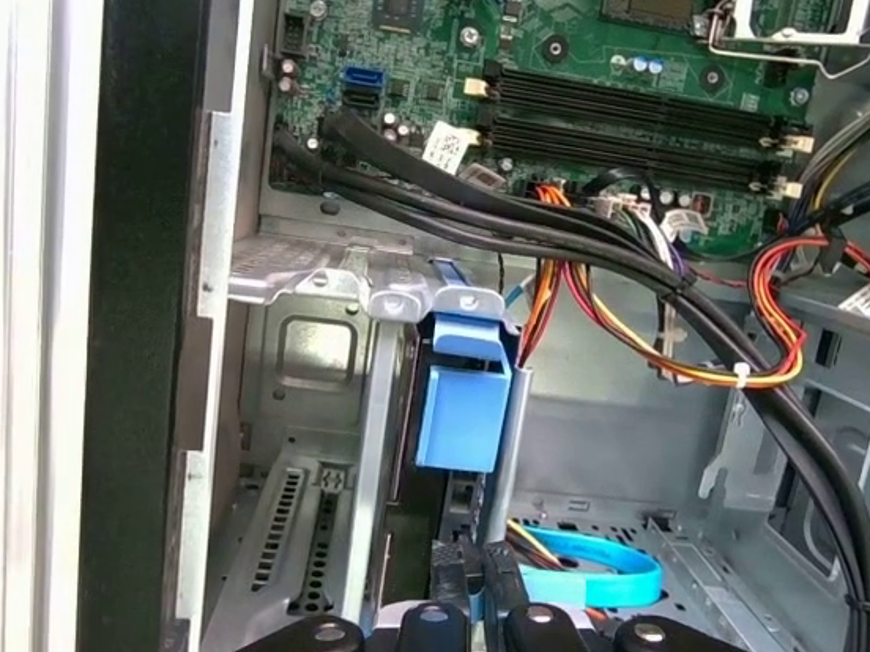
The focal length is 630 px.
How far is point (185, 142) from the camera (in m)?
0.124
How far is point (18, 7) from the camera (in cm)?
11.8
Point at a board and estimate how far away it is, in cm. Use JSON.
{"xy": [374, 3], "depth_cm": 26.6}
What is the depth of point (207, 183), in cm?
13.2
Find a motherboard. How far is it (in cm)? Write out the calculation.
Location: (555, 48)
Edges: (278, 36), (807, 100)
Span in the image = sqrt((807 - 278)**2 + (100 - 36)**2) = 533 px
Actual span ~ 24.2 cm
Depth = focal length * actual span / span in the image = 630 * 24.2 / 533 = 28.6 cm
